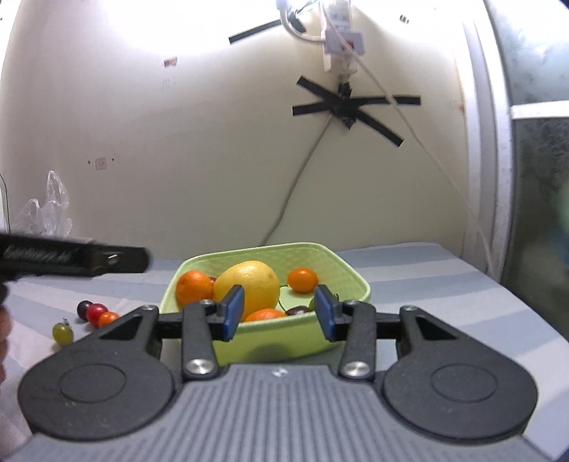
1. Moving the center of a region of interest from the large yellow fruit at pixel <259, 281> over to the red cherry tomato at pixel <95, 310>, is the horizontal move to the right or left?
left
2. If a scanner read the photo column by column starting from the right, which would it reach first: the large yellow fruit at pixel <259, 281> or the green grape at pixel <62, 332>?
the large yellow fruit
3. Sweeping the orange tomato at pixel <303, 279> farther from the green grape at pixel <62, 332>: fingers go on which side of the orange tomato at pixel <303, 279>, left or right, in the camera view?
left
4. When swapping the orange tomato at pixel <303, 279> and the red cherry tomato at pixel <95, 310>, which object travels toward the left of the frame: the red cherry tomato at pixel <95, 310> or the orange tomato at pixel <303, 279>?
the orange tomato
